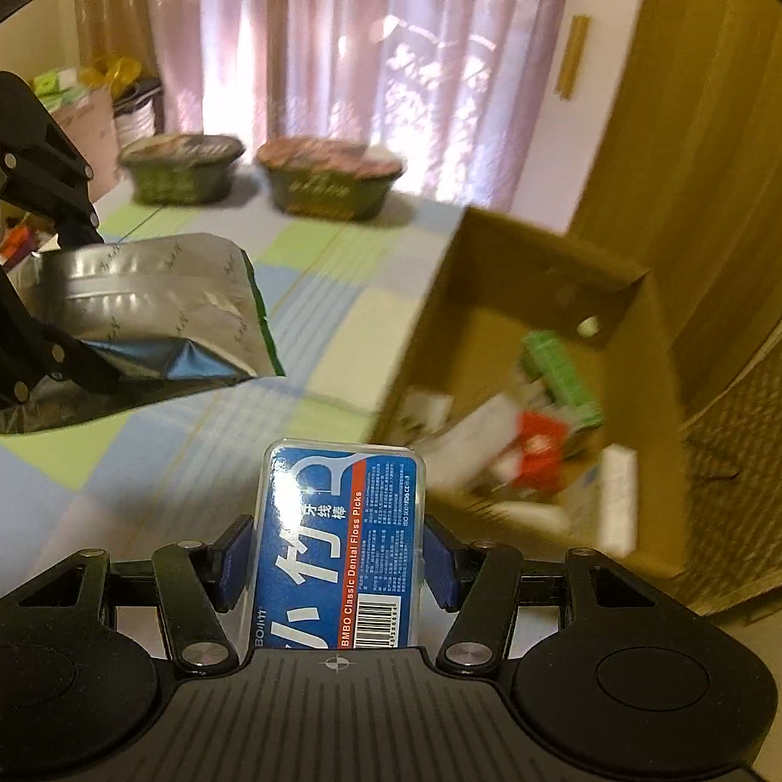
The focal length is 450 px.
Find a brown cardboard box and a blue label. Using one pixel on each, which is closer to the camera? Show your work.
Brown cardboard box: pixel (509, 278), depth ≈ 45.3 cm
Blue label: pixel (335, 550), depth ≈ 12.4 cm
Comparison: 12.4 < 45.3
Answer: blue label
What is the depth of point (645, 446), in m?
0.302
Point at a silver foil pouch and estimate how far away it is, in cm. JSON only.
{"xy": [172, 310], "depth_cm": 17.8}
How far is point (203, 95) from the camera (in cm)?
130.9
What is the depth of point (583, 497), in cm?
32.5
